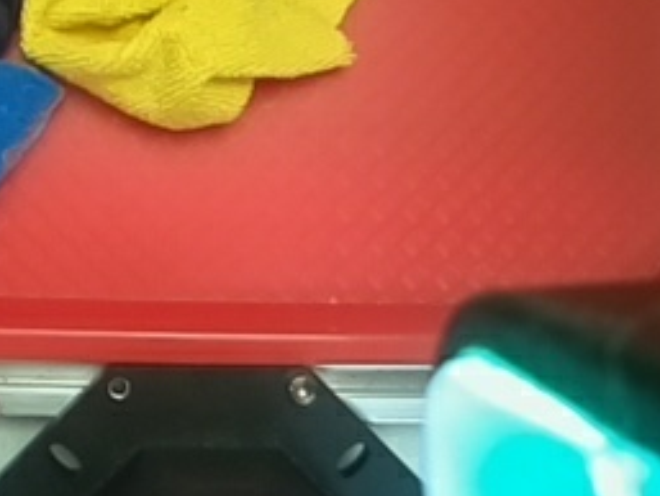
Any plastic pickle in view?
No
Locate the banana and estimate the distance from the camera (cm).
I don't see a banana.
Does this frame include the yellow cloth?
Yes
